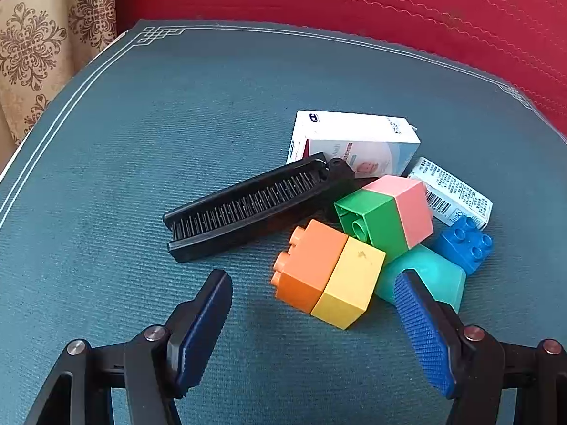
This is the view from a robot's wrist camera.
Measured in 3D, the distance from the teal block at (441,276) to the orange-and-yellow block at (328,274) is 7 centimeters.
